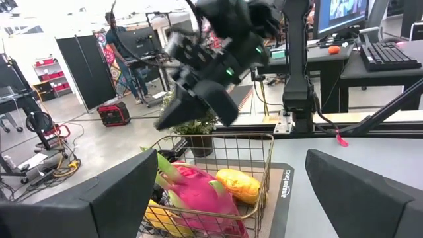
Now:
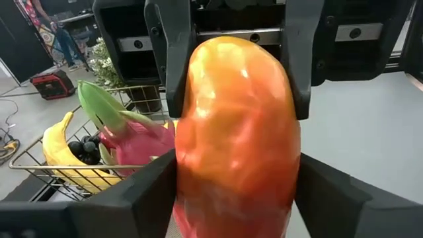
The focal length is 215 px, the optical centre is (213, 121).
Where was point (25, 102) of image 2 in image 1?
[89, 127]
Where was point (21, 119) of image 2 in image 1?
[84, 141]
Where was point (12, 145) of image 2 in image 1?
[74, 163]
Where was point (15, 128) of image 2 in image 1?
[79, 149]
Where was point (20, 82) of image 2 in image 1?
[88, 110]
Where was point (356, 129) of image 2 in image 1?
hidden
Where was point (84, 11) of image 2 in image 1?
[147, 53]
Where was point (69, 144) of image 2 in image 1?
hidden
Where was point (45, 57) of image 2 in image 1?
[110, 89]
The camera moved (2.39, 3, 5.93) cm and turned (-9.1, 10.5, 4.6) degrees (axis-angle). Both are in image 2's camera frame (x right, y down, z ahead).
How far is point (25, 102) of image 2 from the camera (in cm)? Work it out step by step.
In image 1: (89, 127)
Lens distortion: small
Without the rotation = (89, 127) rotated by (9.1, -10.5, -4.6) degrees = (28, 104)
Disparity in x = 28 - 25 = 3 px, too small to triangulate
Depth by eye ≈ 335.6 cm
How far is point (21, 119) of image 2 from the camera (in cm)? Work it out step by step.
In image 1: (84, 141)
Lens distortion: small
Without the rotation = (84, 141) rotated by (9.1, -10.5, -4.6) degrees = (25, 121)
Disparity in x = 25 - 21 = 4 px, too small to triangulate
Depth by eye ≈ 287.5 cm
